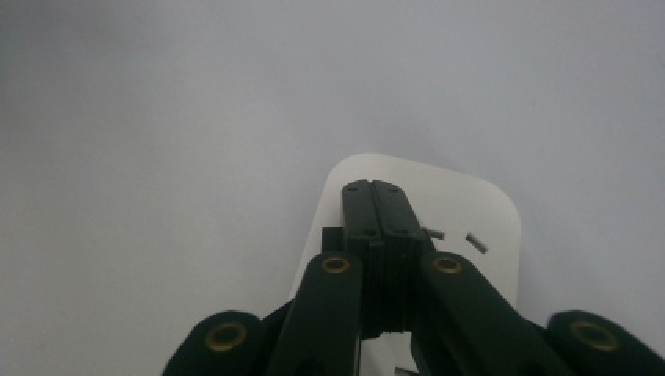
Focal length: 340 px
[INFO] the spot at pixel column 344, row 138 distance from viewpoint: 161 mm
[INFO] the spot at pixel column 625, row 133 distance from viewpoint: 166 mm
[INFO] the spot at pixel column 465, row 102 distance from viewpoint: 170 mm
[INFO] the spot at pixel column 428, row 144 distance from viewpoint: 160 mm
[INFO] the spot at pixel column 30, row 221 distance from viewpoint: 142 mm
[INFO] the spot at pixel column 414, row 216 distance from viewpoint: 80 mm
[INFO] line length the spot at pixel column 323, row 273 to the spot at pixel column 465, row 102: 137 mm
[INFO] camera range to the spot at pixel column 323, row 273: 69 mm
